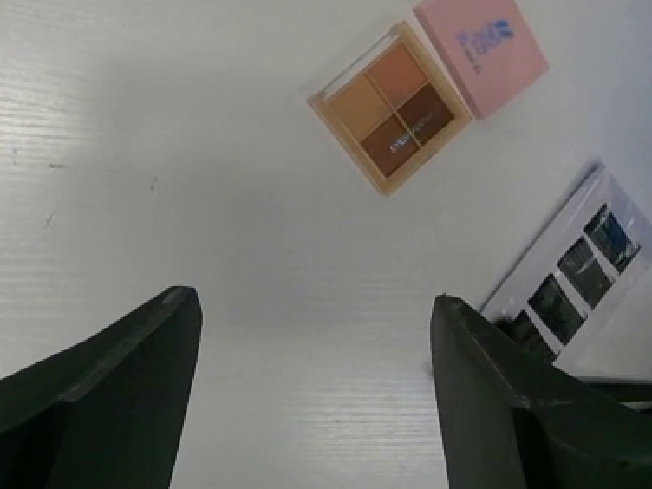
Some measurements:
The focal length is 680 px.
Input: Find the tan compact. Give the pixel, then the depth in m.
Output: column 387, row 108, 0.366 m
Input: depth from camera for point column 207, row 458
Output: approx. 0.373 m
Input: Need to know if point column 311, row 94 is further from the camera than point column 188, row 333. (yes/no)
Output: yes
